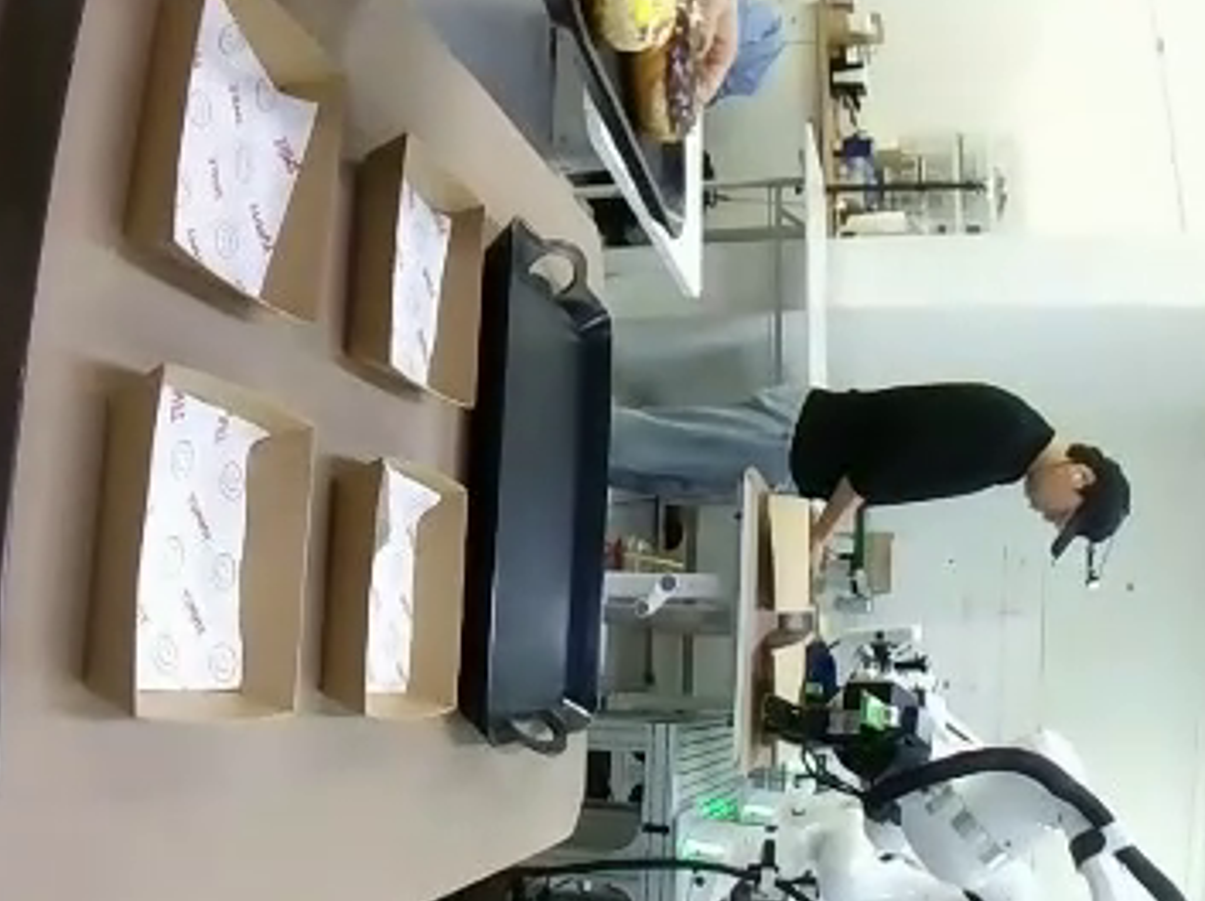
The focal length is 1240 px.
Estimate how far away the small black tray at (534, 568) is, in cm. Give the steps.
Real span ~ 41.6 cm
Edge pixels: (526, 744), (549, 243)
Span in pixels = sqrt((549 - 526)**2 + (744 - 243)**2) = 502 px
Depth = focal length * real span / span in pixels = 1240 * 41.6 / 502 = 102.8 cm
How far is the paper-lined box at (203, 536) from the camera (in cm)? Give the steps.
Real span ~ 15.1 cm
Edge pixels: (187, 718), (218, 385)
Span in pixels = sqrt((218 - 187)**2 + (718 - 385)**2) = 334 px
Depth = focal length * real span / span in pixels = 1240 * 15.1 / 334 = 56.1 cm
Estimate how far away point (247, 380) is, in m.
0.59
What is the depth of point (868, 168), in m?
4.60
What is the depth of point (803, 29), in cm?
439.1
